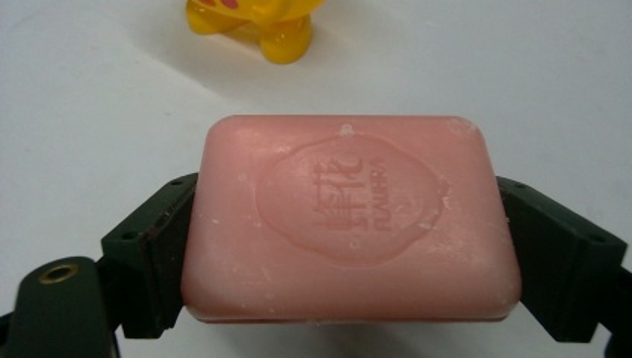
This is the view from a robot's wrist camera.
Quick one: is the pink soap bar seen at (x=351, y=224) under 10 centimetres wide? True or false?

true

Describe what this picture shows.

A pink bar of soap sits between two black gripper jaws over a whitish surface, with part of a shiny yellow object visible at the top.

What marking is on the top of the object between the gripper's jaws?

It has a rounded outline pressed into it with characters and lettering inside.

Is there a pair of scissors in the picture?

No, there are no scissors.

